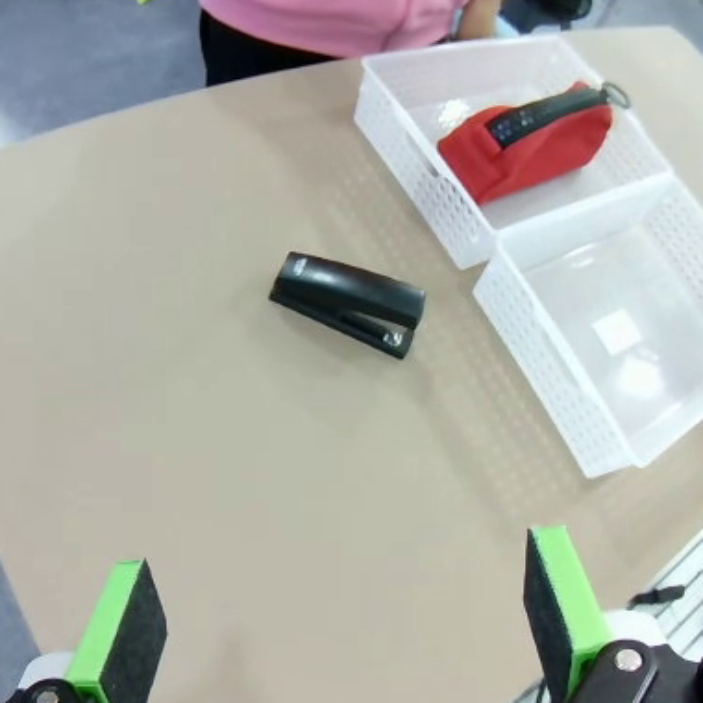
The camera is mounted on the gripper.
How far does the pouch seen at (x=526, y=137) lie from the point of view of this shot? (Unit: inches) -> 21.1
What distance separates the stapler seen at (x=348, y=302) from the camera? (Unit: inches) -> 19.6
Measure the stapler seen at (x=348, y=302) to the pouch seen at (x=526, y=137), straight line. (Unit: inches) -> 9.0
